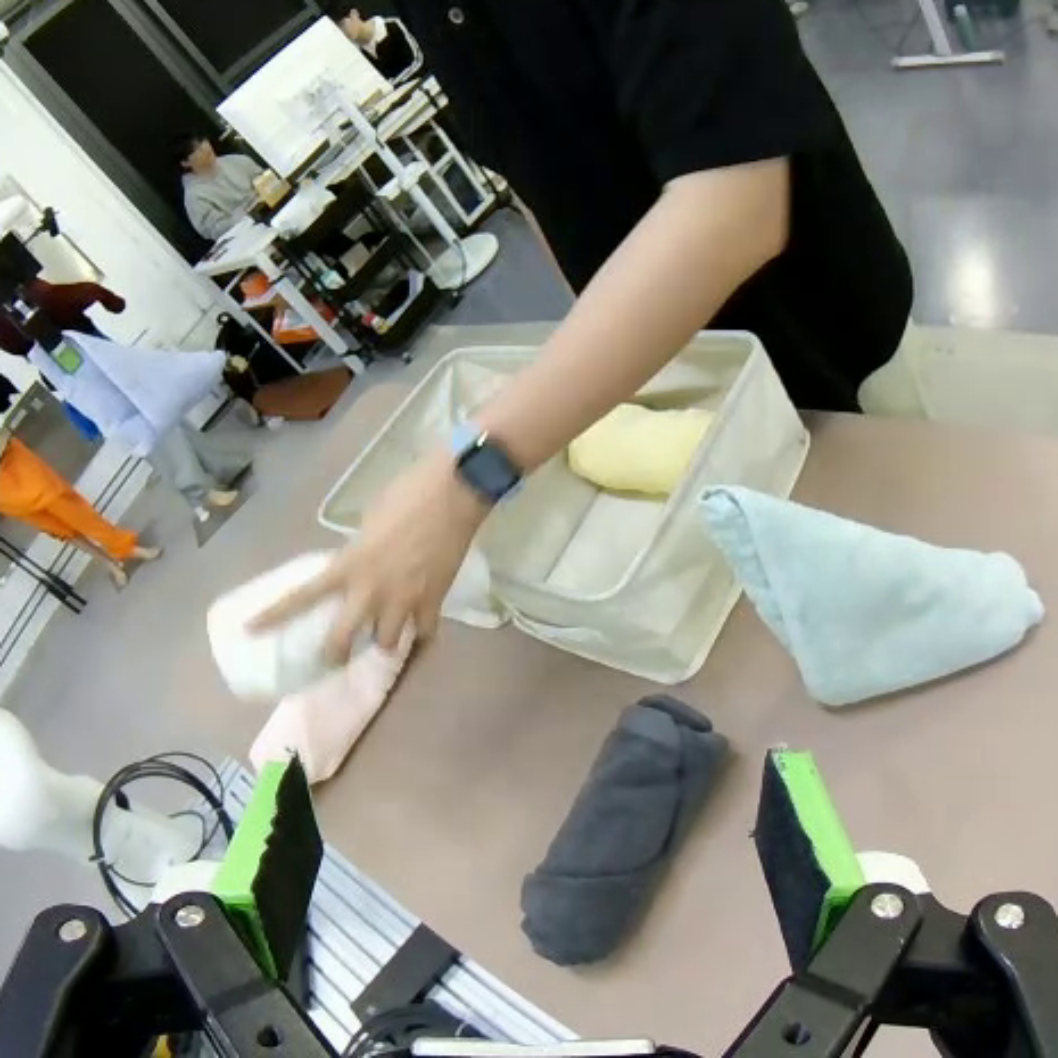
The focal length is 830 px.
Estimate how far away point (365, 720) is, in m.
0.84
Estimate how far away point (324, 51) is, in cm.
299.8
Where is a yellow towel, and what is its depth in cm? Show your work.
Pixel: (638, 449)
Endpoints: (636, 492), (643, 408)
Size in the image = sqrt((643 - 636)^2 + (492 - 408)^2) = 84 px
True size ≈ 8.1 cm
Depth = focal length * true size / size in the image = 830 * 8.1 / 84 = 80.0 cm
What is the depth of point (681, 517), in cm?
62.2
